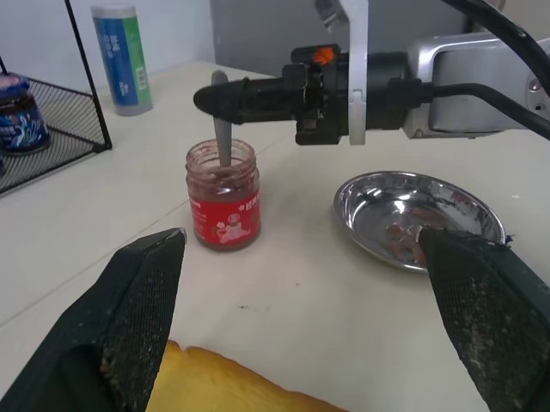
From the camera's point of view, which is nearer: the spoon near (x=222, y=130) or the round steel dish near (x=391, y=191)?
The spoon.
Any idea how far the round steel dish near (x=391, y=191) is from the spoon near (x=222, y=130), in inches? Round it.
7 inches.
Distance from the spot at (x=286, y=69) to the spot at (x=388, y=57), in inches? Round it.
2 inches.
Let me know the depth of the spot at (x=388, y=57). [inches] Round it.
7 inches.
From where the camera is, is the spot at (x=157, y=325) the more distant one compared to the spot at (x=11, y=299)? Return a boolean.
False
